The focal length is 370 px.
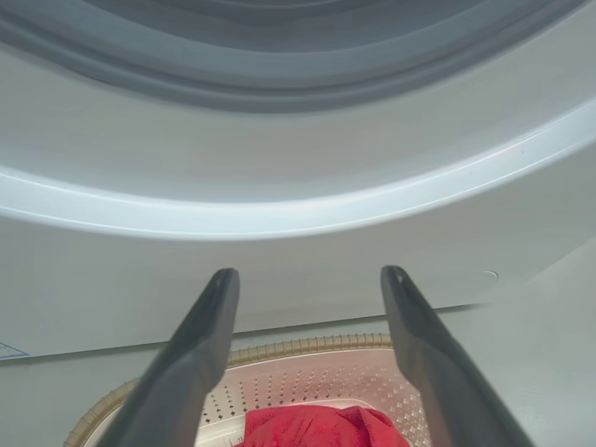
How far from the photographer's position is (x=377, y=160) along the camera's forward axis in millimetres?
197

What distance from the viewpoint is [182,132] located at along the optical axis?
160mm

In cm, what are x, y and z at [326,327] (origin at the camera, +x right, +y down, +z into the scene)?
(3.0, 11.0, 38.2)

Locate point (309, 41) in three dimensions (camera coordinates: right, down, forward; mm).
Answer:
(5, -68, 135)

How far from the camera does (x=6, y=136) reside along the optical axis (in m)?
0.144

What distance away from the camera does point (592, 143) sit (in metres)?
0.184

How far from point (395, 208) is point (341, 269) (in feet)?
0.230

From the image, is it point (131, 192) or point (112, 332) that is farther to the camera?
point (112, 332)

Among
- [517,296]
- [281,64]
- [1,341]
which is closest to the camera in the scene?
[281,64]

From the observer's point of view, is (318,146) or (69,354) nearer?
(318,146)

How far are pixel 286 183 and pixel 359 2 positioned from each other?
0.306 ft

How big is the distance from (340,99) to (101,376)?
33.4 cm

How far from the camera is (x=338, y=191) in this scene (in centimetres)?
20.7

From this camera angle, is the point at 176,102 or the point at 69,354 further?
the point at 69,354

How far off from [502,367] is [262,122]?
1.269 feet

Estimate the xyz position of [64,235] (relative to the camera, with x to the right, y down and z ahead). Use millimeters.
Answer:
(-111, 6, 174)

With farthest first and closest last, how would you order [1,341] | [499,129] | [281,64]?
[1,341]
[499,129]
[281,64]

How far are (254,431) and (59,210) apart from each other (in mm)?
214

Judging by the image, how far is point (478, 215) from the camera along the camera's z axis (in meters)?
0.224

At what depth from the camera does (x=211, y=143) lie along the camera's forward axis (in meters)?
0.169

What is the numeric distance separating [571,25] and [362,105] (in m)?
0.091

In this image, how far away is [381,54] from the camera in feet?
0.449

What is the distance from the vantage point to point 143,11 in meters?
0.128
